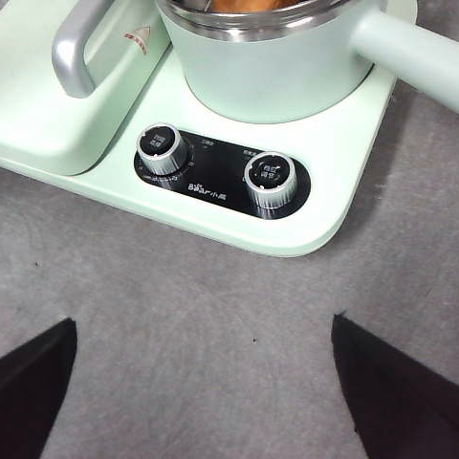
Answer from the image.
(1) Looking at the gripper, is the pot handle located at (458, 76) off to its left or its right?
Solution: Right.
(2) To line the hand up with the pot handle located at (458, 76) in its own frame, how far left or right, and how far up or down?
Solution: Right 0.137 m, then up 0.064 m.
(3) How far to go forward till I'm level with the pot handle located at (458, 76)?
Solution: Approximately 0.143 m.
